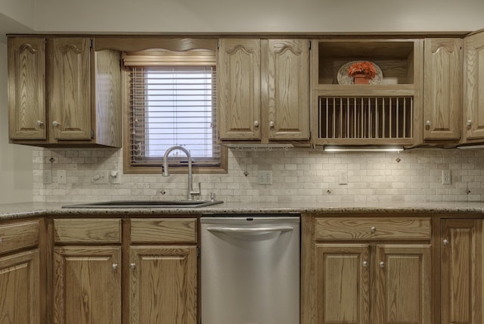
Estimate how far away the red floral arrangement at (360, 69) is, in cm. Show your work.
Opposite edges: (347, 69), (376, 71)
Actual size ≈ 21.6 cm
Size in pixels = sqrt((376 - 347)^2 + (71 - 69)^2) = 29 px
Focal length ≈ 340 px
Depth = focal length * actual size / size in pixels = 340 * 21.6 / 29 = 253.2 cm
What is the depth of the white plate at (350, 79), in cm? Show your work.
Opposite edges: (336, 73), (383, 73)
Actual size ≈ 36.8 cm
Size in pixels = 383 - 336 = 47 px
Depth = focal length * actual size / size in pixels = 340 * 36.8 / 47 = 266.2 cm
